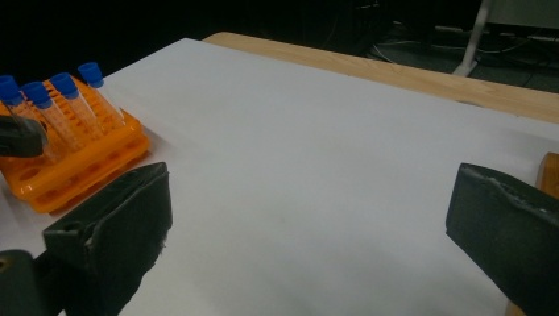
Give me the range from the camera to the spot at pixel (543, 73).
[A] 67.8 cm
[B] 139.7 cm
B
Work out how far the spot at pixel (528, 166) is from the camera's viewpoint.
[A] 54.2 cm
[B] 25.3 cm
B
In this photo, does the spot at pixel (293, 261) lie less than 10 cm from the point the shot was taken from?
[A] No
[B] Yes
A
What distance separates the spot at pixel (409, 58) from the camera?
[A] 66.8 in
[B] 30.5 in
A
